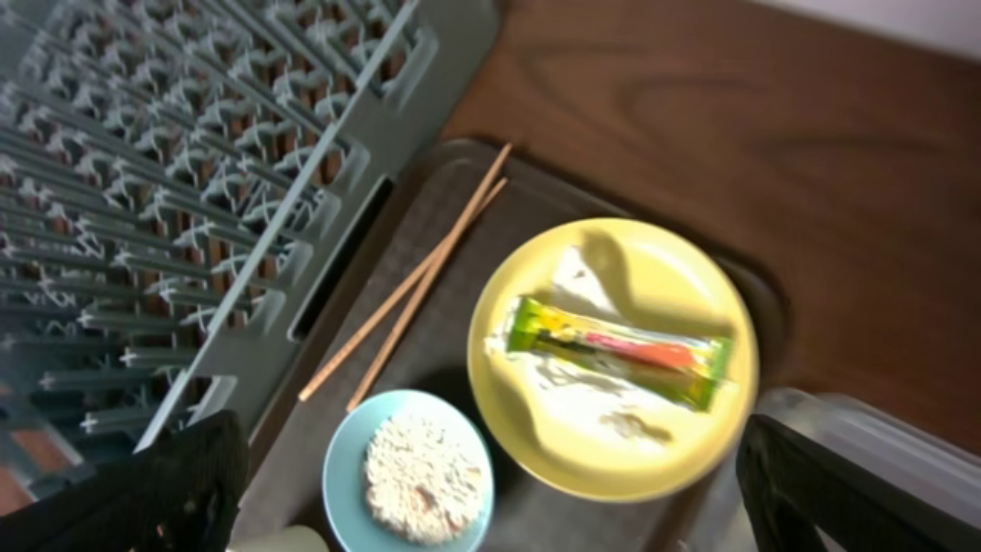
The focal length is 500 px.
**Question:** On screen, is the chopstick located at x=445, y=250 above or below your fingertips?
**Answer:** Above

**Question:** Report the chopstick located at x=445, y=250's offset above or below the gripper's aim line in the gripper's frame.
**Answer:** 0.068 meters down

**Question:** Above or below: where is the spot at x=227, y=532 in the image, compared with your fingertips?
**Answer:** Below

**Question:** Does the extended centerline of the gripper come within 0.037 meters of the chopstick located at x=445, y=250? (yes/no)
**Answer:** No

